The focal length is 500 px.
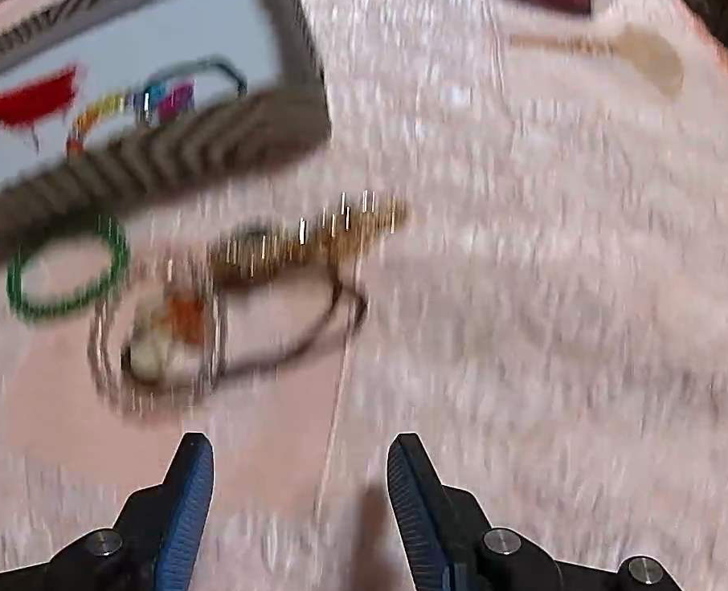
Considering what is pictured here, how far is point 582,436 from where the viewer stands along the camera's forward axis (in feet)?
0.45

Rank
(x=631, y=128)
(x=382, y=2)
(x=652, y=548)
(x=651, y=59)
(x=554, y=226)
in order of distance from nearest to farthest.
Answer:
1. (x=652, y=548)
2. (x=554, y=226)
3. (x=631, y=128)
4. (x=651, y=59)
5. (x=382, y=2)

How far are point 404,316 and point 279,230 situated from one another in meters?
0.06

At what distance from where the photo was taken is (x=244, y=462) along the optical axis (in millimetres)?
144

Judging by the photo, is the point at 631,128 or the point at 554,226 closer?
the point at 554,226

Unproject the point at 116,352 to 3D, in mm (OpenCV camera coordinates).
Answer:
(-91, 21, 167)

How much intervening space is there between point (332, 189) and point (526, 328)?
92 millimetres

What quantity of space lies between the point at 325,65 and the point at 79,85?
167 millimetres

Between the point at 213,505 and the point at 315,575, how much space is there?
0.04 m

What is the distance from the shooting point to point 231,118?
0.18 metres

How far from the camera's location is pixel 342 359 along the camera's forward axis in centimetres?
15.8

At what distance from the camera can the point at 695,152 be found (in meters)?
0.19

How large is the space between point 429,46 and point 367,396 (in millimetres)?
189

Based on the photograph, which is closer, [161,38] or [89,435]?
[89,435]

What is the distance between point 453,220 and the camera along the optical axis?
18.1 centimetres

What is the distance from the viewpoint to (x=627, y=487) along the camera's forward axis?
12.9cm

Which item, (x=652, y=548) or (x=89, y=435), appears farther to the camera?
(x=89, y=435)

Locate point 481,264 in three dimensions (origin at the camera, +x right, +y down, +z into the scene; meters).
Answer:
(0.042, -0.011, 0.171)

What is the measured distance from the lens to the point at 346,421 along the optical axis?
14.8cm

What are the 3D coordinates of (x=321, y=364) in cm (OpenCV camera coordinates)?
(-1.3, 2.2, 15.8)

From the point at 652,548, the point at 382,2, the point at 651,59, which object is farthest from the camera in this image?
the point at 382,2

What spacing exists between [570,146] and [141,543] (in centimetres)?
20.8

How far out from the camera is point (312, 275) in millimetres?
175
